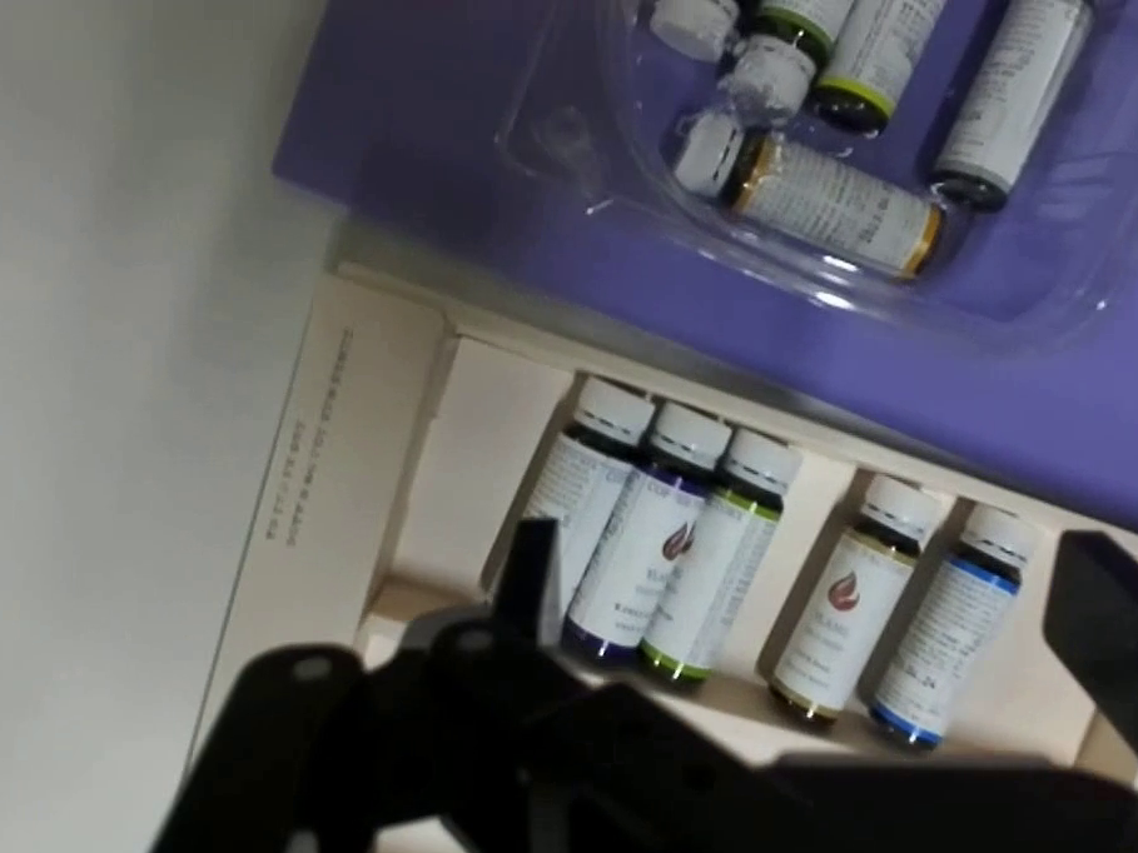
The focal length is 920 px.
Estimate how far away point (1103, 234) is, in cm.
28.2
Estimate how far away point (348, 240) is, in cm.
27.6
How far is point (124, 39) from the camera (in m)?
0.263
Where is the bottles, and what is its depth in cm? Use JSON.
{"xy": [845, 613], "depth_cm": 28.1}
